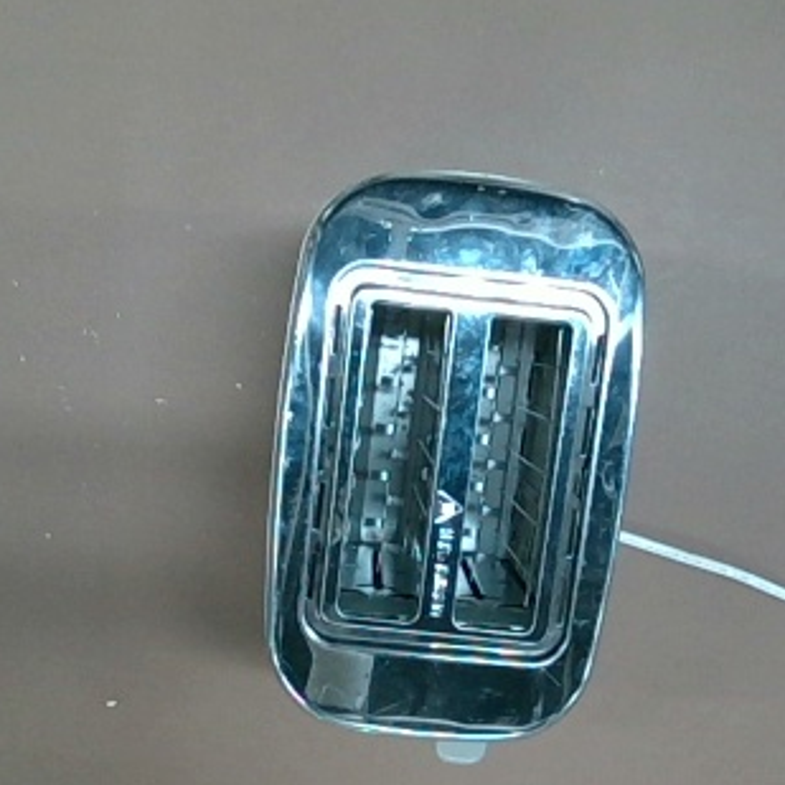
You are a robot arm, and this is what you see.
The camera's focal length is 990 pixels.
- Can u tell how long the toaster located at 456,486 is
[millimetres] Leave out the unit.
= 245
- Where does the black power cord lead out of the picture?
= The cord is white, and it leaves at the right edge.
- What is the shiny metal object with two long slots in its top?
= It is a two-slot toaster.
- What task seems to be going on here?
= Possibly getting ready to make toast.
- Hey, how wide's the toaster located at 456,486, in millimetres? Leave out the unit.
= 153
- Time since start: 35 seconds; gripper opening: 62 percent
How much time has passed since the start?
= 35 seconds have passed since the start.
